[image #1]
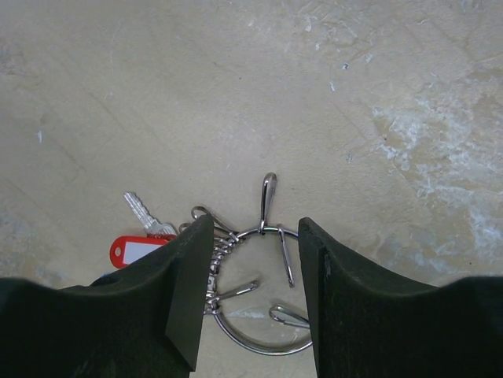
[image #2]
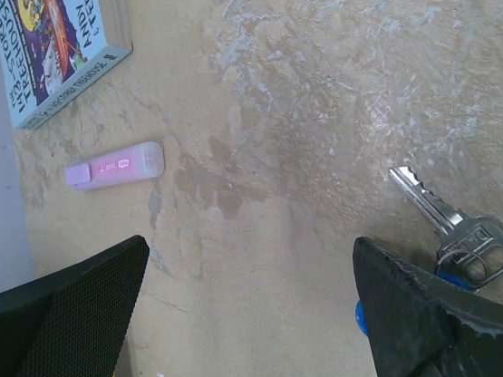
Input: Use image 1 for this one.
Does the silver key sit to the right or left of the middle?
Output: left
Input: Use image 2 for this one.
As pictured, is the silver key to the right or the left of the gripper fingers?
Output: right
